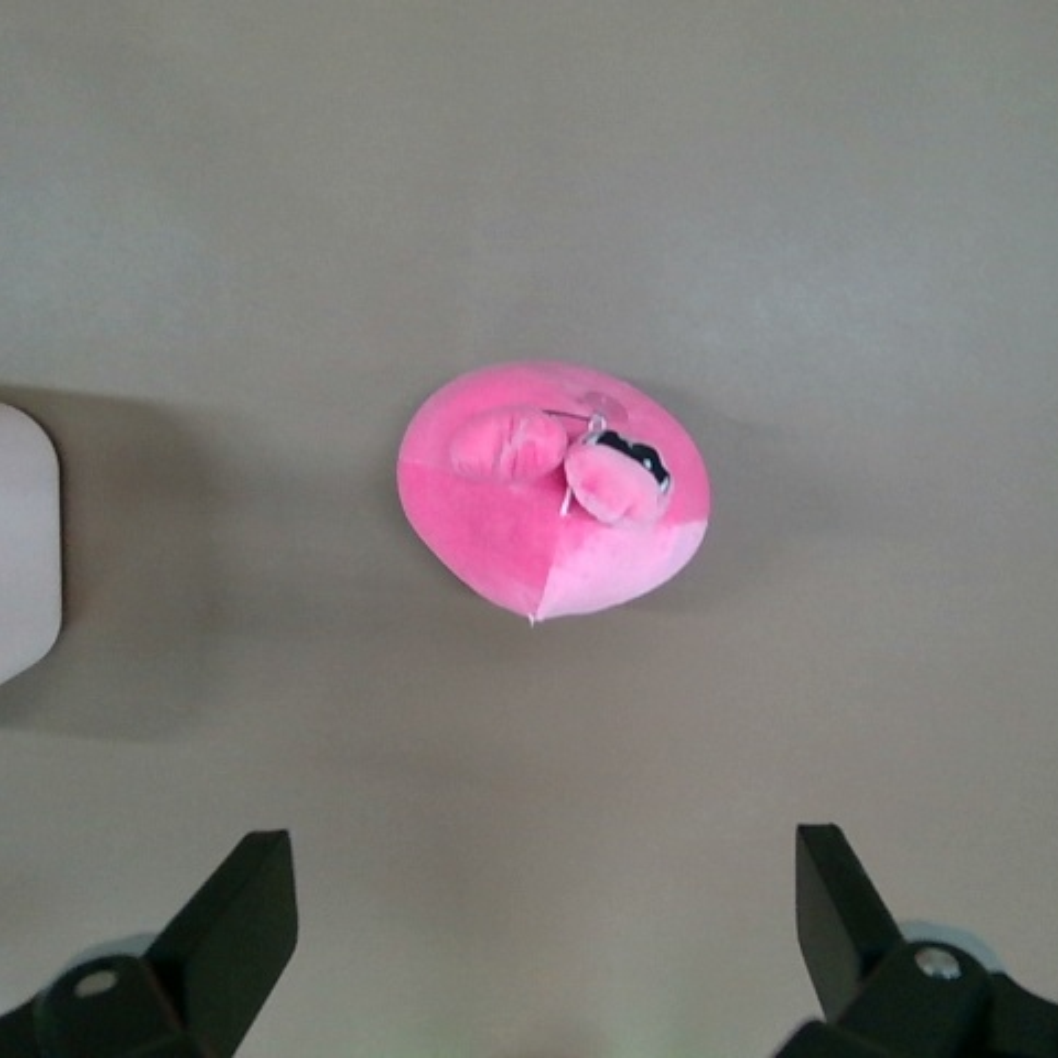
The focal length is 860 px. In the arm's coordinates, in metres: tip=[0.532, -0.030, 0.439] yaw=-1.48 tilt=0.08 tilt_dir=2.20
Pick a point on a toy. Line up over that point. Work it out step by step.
Toy: at (549, 483)
Going straight down, the gripper lands at: (615, 555)
Gap right in the image ~ -0.033 m
Gap up in the image ~ 0.040 m
Image right, in the arm's axes = (cos(yaw), sin(yaw)) = (cos(-1.48), sin(-1.48)) = (0.091, -0.996)
Image up, in the arm's axes = (-sin(yaw), cos(yaw)) = (0.996, 0.091)
Move = gap right * image right + gap up * image up = -0.033 * (0.091, -0.996) + 0.040 * (0.996, 0.091) = (0.037, 0.037) m
Goal = tip + move = (0.532, -0.030) + (0.037, 0.037) = (0.569, 0.007) m
Length of the move = sqrt(0.037**2 + 0.037**2) = 0.052 m
Lined up to begin with (within 0.02 m)? 0.052 >= 0.02, so no
